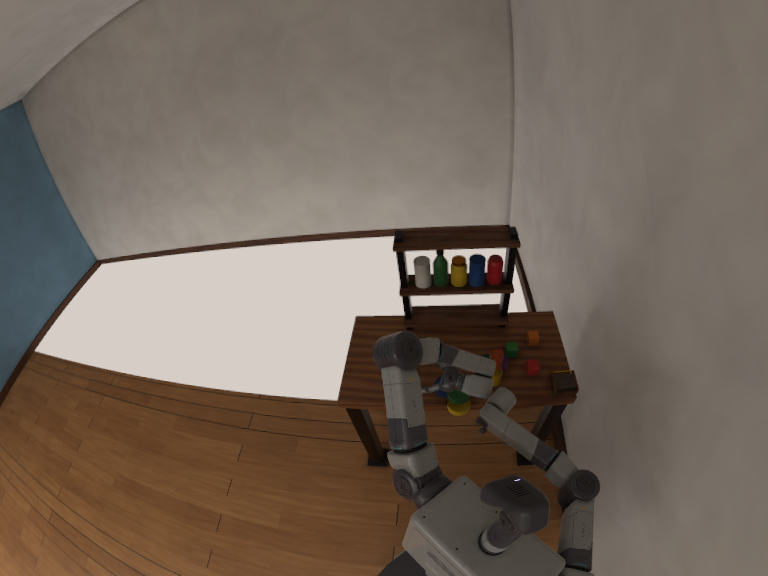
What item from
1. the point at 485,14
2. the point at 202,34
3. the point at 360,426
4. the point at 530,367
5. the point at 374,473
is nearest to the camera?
the point at 530,367

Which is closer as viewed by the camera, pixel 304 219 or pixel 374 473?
pixel 374 473

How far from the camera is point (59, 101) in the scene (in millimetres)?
2595

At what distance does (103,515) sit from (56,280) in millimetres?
4043

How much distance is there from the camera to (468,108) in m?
2.677

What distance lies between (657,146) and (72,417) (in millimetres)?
4599

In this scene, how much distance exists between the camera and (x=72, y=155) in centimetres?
315.9

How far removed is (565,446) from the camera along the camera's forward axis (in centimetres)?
167.4

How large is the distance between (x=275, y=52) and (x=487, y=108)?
6.394 feet

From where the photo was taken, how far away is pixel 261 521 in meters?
1.654

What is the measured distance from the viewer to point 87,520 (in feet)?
4.982

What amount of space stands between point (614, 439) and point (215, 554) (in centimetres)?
224.6

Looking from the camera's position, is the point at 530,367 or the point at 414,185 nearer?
the point at 530,367

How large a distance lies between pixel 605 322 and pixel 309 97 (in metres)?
2.887

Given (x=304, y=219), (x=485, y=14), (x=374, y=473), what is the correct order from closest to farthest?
1. (x=374, y=473)
2. (x=485, y=14)
3. (x=304, y=219)

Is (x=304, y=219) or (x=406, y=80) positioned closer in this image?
(x=406, y=80)

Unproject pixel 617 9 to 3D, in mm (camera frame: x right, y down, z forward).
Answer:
(850, -1014, 750)

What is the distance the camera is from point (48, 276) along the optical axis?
347.3 cm

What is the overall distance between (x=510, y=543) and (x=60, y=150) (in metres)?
6.048

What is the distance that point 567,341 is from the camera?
5.892ft

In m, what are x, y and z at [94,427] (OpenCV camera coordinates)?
(-2.660, 1.282, 2.189)

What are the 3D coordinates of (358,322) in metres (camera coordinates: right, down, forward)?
(-0.127, 0.172, 1.705)

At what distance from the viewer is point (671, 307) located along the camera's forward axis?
80.6 centimetres
